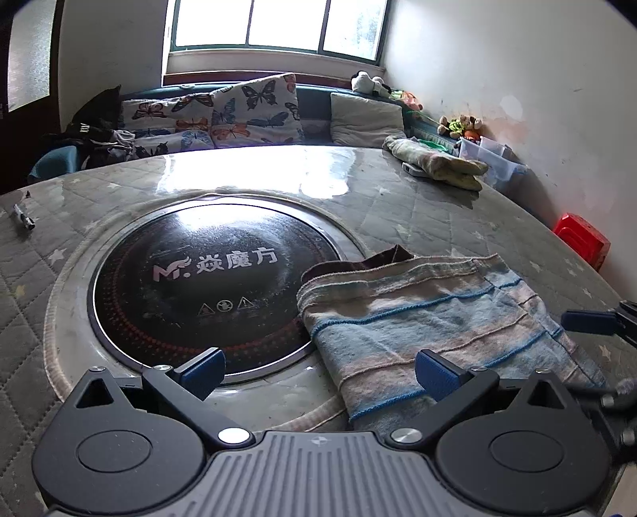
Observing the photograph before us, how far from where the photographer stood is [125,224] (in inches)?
10.93

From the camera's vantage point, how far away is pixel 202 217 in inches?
12.08

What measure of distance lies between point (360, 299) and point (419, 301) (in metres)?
0.045

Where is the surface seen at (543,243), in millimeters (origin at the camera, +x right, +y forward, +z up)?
(384, 405, 63)

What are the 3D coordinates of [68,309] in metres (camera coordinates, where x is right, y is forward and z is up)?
(-0.210, 0.178, -0.024)

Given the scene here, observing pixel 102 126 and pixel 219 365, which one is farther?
pixel 102 126

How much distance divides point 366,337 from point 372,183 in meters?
0.331

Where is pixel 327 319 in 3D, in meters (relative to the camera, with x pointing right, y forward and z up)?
(0.004, 0.190, -0.025)

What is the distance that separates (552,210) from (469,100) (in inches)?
41.35

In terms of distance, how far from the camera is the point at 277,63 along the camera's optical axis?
2.093 m

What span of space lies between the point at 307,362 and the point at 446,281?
128 mm

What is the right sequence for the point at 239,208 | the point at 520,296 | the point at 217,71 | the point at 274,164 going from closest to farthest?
1. the point at 520,296
2. the point at 239,208
3. the point at 274,164
4. the point at 217,71

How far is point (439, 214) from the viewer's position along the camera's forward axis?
39.8 centimetres

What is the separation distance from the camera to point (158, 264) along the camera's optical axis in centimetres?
24.1

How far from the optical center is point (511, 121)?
1482mm

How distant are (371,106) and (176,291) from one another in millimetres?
2135

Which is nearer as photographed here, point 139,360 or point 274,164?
point 139,360

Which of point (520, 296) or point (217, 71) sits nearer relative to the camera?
point (520, 296)

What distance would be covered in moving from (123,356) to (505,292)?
305 mm

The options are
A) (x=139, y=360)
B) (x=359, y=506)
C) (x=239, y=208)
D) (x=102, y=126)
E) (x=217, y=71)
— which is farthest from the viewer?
(x=217, y=71)

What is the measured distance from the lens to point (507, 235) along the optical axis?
15.56 inches

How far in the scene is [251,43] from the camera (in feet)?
6.533

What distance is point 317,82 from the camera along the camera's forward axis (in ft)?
6.816
